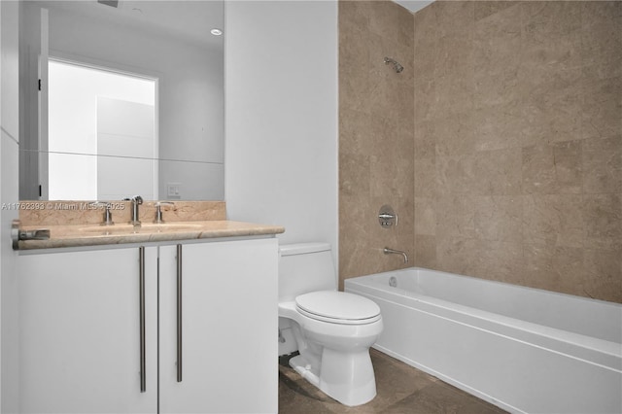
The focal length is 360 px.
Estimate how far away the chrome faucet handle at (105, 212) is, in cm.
160.8
